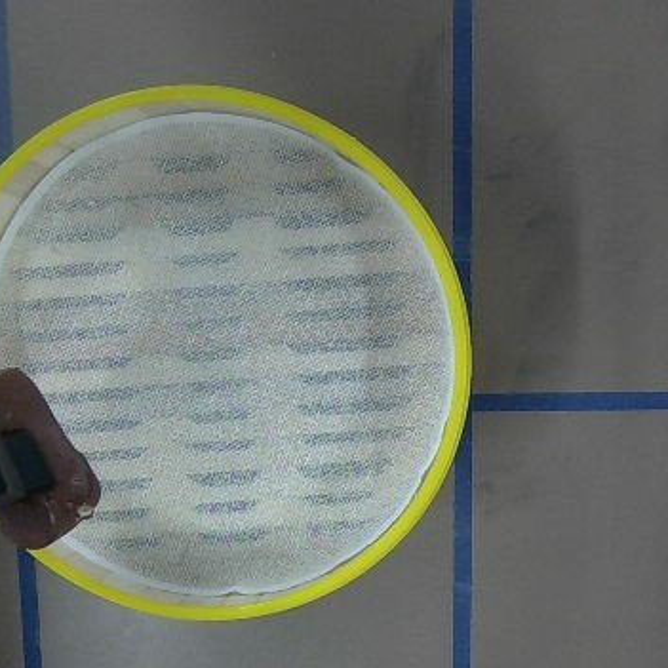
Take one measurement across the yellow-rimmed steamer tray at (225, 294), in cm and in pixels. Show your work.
True size ≈ 22.5 cm
Edge pixels: (68, 117), (350, 579)
Size in pixels = √((350 - 68)² + (579 - 117)²) = 541 px
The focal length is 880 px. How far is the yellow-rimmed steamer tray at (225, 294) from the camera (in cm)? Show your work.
Depth = focal length × true size / size in pixels = 880 × 22.5 / 541 = 36.6 cm
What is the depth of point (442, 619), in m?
0.496
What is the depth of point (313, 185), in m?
0.382
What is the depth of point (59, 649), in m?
0.499
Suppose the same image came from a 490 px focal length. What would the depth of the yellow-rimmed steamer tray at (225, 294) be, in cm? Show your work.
Depth = focal length × true size / size in pixels = 490 × 22.5 / 541 = 20.4 cm
